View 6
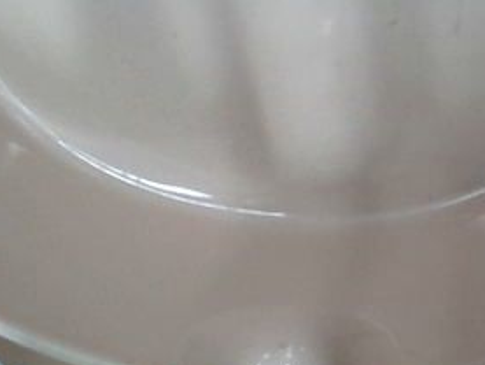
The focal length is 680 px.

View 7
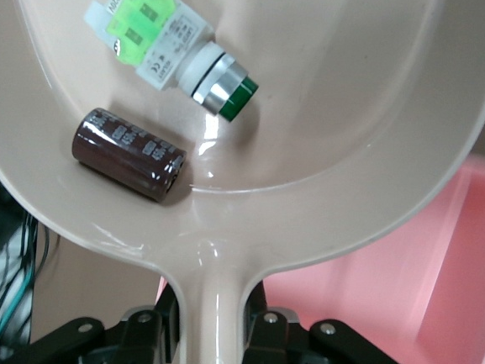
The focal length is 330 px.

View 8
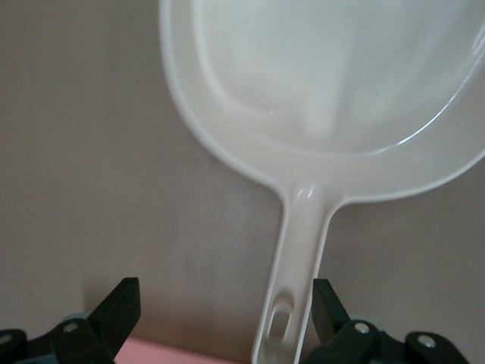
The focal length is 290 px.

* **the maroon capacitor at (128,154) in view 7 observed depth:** 16.8 centimetres.
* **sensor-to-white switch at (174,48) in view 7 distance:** 16.5 centimetres.
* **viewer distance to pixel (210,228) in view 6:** 18.5 centimetres.
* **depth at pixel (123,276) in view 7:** 44.9 centimetres.
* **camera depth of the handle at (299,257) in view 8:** 24.2 centimetres.
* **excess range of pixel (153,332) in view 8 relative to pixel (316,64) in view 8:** 10.9 centimetres.
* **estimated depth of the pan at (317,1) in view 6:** 17.4 centimetres.
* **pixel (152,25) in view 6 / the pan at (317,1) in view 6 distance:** 4.4 centimetres.
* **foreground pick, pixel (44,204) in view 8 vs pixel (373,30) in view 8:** Pixel (373,30) in view 8.
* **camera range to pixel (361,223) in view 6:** 18.1 centimetres.
